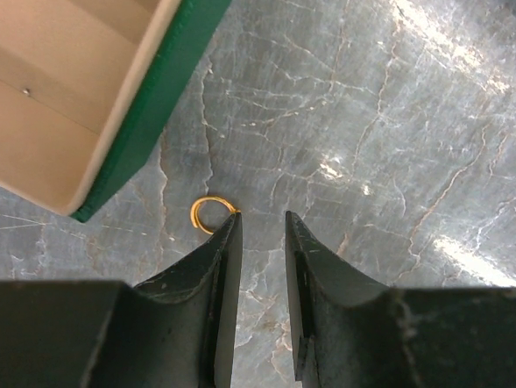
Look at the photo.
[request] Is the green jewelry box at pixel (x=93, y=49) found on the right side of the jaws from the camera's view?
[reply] No
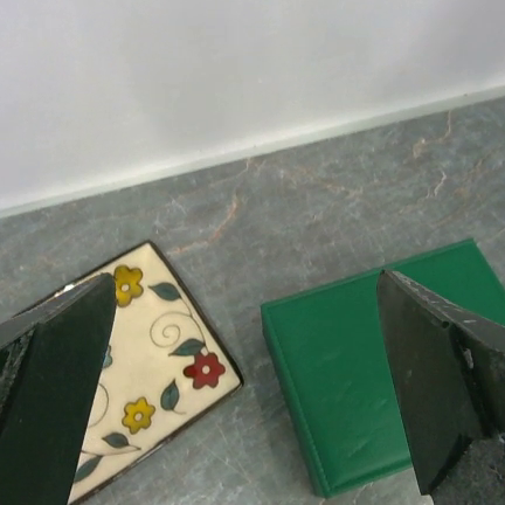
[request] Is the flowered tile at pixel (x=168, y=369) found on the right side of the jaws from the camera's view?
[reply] No
